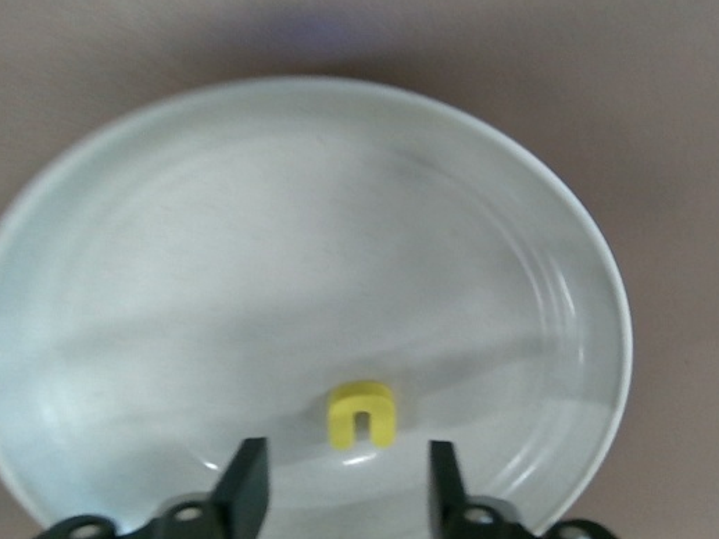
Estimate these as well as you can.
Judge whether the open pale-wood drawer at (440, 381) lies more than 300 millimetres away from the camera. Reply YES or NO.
not in the image

